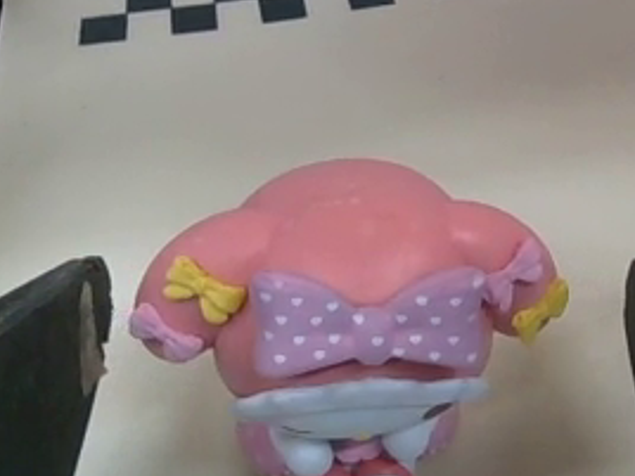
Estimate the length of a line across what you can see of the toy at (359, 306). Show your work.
Actual size ≈ 4.4 cm
Opposite edges: (237, 419), (472, 203)
Size in pixels = √((472 - 237)² + (419 - 203)²) = 319 px
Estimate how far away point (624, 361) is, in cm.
17.0
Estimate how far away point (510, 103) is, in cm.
22.4
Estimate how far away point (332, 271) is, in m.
0.118
